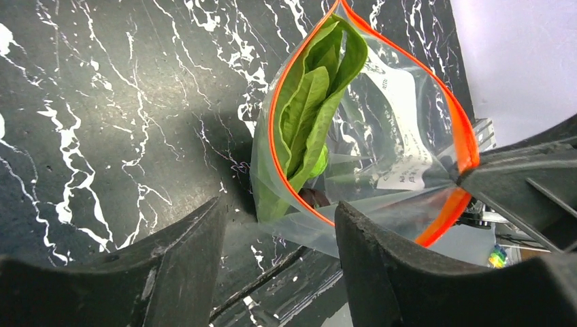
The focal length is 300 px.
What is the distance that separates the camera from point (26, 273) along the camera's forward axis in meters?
0.04

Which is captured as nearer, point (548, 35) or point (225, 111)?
point (225, 111)

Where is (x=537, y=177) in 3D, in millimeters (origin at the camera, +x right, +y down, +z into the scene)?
(139, 6, 159)

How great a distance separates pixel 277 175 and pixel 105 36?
245 mm

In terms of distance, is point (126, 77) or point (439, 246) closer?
point (126, 77)

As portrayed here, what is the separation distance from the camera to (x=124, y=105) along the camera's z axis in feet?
0.99

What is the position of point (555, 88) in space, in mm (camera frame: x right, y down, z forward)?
(524, -150, 559)

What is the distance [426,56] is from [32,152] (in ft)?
2.03

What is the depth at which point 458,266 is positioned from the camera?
62 mm

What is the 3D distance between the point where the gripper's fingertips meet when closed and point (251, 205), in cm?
23.6

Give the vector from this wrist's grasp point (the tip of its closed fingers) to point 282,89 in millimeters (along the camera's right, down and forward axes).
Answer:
(2, -68, 38)

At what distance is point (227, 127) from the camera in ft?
1.18

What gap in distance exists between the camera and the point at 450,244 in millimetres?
625

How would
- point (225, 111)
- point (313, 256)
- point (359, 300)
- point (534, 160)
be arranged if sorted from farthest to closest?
point (313, 256)
point (225, 111)
point (534, 160)
point (359, 300)

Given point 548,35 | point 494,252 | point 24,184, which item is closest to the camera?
point 24,184

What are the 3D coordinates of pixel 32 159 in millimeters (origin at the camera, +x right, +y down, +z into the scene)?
(-229, -6, 265)

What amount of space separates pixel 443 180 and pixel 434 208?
0.064 ft

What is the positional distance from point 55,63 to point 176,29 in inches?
4.82

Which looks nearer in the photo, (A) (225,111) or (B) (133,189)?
(B) (133,189)

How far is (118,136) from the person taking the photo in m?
0.30

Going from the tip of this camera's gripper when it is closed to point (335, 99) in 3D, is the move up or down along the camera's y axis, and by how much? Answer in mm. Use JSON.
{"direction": "up", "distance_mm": 62}

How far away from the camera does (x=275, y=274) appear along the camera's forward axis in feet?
1.33

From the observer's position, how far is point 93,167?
0.29 m

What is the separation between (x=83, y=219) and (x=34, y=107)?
0.368 feet

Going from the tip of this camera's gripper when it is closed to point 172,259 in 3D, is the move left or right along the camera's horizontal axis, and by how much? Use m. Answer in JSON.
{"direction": "left", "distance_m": 0.029}

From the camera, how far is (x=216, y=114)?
1.157 ft

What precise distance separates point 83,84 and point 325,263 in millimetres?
383
